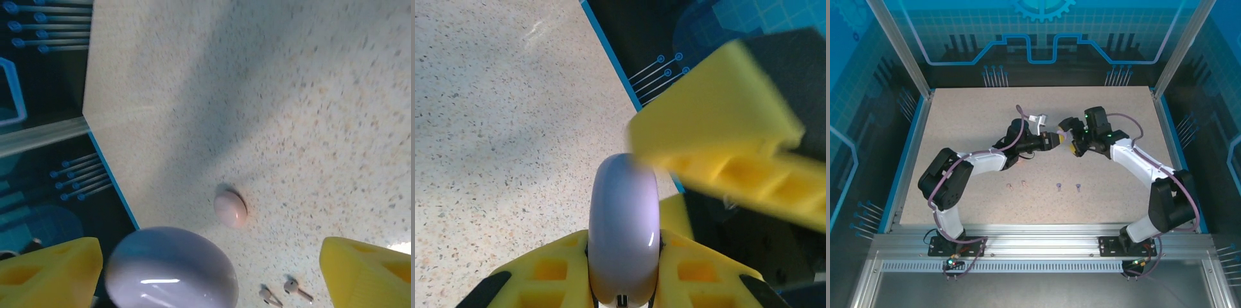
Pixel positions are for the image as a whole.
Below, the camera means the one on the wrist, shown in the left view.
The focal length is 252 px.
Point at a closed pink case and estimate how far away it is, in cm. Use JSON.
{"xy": [229, 209], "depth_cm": 31.0}
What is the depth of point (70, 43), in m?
0.507
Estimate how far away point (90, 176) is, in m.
0.761
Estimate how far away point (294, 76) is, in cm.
20.9
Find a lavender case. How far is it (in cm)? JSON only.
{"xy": [170, 269], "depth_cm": 8.0}
